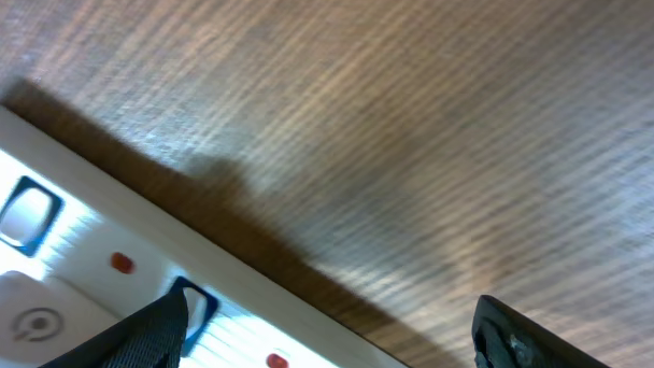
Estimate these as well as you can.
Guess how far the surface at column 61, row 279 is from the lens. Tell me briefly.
Maybe 97 mm.
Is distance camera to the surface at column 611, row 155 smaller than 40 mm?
Nope.
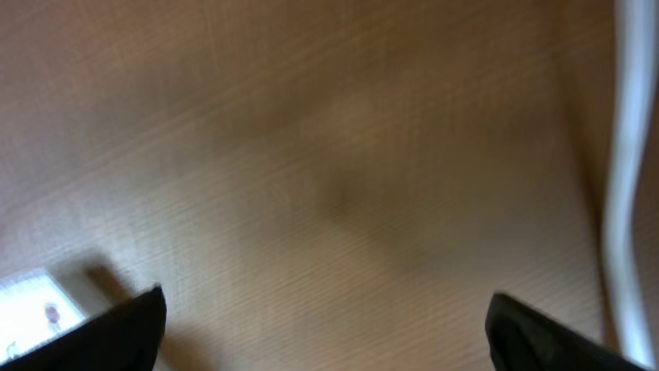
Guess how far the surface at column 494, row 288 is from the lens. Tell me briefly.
Maybe 150 mm.
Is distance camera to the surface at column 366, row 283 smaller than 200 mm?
Yep.
